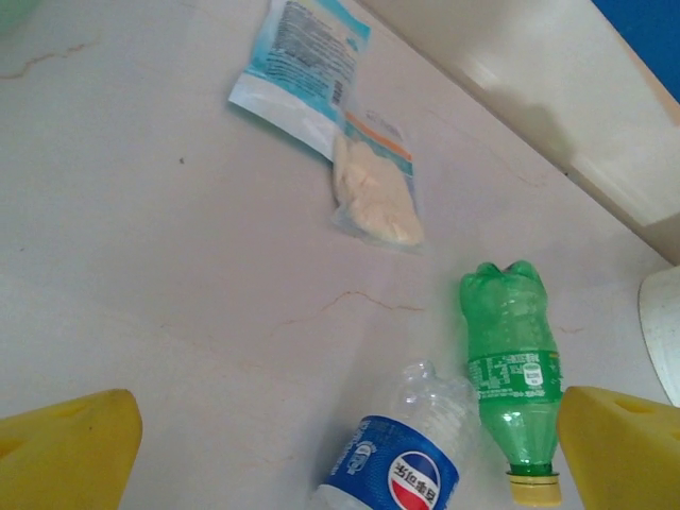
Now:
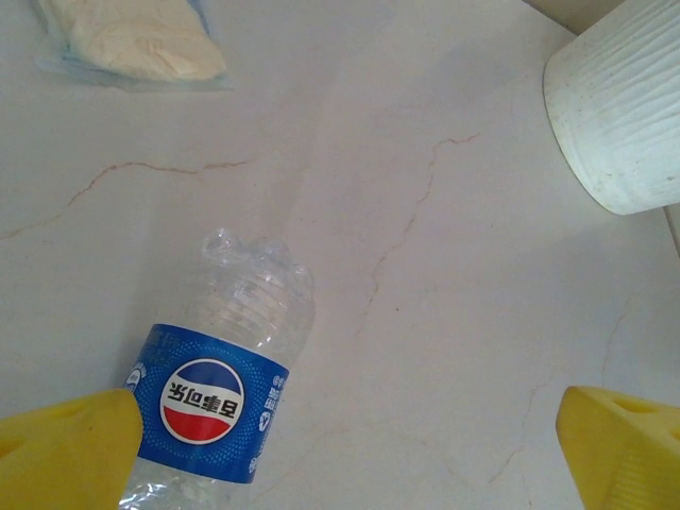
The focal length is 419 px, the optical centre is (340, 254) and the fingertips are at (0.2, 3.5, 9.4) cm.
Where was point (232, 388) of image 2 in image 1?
[433, 480]
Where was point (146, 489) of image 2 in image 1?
out of view
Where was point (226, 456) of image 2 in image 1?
out of view
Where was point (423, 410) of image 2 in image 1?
out of view
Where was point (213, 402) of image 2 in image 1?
[422, 486]
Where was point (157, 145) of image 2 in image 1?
[374, 283]
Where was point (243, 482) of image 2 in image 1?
out of view
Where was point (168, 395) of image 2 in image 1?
[394, 471]
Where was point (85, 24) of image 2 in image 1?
[360, 200]
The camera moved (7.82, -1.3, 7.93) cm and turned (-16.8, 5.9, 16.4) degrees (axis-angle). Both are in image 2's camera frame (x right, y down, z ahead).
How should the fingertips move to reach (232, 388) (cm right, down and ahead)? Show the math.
Same point in image 1: (433, 480)
Lens distortion: small
With the camera's turn undone = (433, 480) rotated by (16.8, -5.9, -16.4) degrees = (419, 313)
Parallax in x = 419 - 232 = 187 px
Pixels from centre = 419 - 340 = 79 px
Depth = (focal length * move right - pixels from centre * move ahead) / parallax = (419 * 7.82 - 79 * 7.93) / 187 = (3276.58 - 626.47) / 187 = 2650.11 / 187 = 14.2 cm
Right of the camera = (x - centre x) * depth / focal length = (232 - 340) * 14.2 / 419 = -3.7 cm
Down from the camera = (y - centre y) * depth / focal length = (388 - 254) * 14.2 / 419 = 4.5 cm
From the fingertips = (right, down, depth) - fingertips = (-3.7, 4.5, 14.2) - (0.2, 3.5, 9.4) = (-3.9, 1.0, 4.8) cm
Would the fingertips close on that exact spot? no
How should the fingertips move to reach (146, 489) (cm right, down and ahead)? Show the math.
Same point in image 1: out of view, so can't triangulate
Estimated depth ~ 12.2 cm
Right of the camera = (x - centre x) * depth / focal length = (146 - 340) * 12.2 / 419 = -5.6 cm
Down from the camera = (y - centre y) * depth / focal length = (489 - 254) * 12.2 / 419 = 6.8 cm
From the fingertips = (right, down, depth) - fingertips = (-5.6, 6.8, 12.2) - (0.2, 3.5, 9.4) = (-5.8, 3.3, 2.8) cm
Would the fingertips close on that exact spot? no
